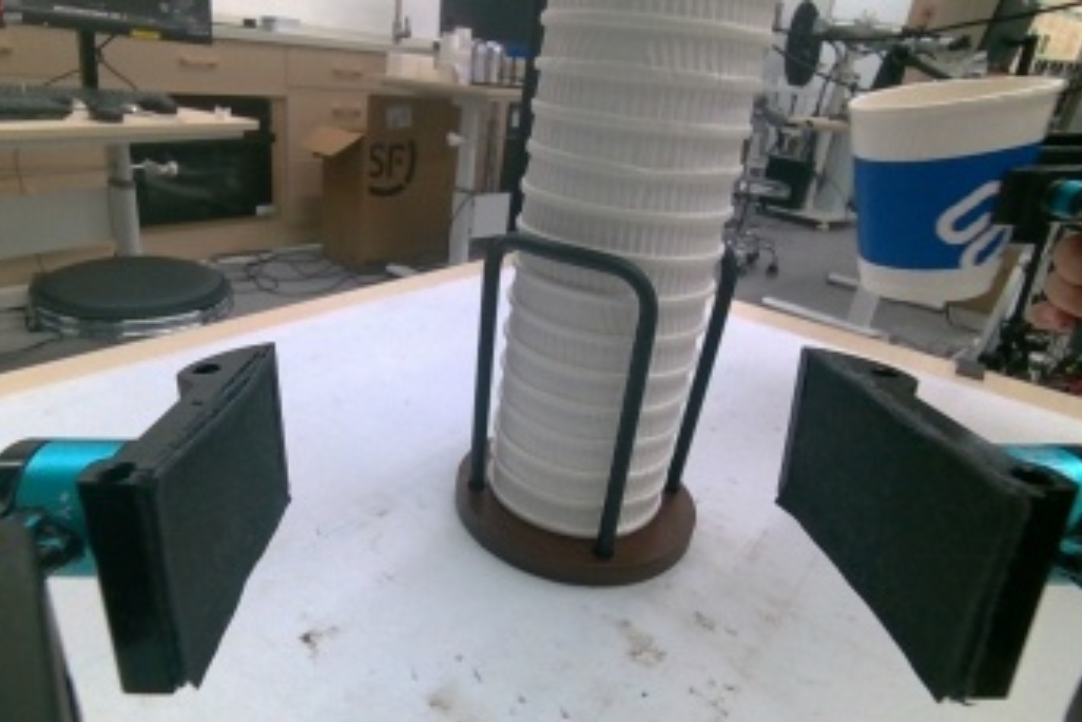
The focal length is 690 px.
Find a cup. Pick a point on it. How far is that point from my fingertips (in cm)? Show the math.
Where the fingertips would meet: pixel (535, 417), depth ≈ 11.2 cm
Cup: pixel (944, 134), depth ≈ 29.2 cm
Forward = object depth - fingertip depth = 29.2 - 11.2 = 18.0 cm
Right of the fingertips ≈ 19.3 cm
Down from the fingertips ≈ -11.1 cm
Total distance = √(forward² + right² + down²) = √(18.0² + 19.3² + (-11.1)²) = 28.6 cm
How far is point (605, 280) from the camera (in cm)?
23.4
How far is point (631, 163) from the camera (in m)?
0.219
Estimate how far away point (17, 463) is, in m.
0.076
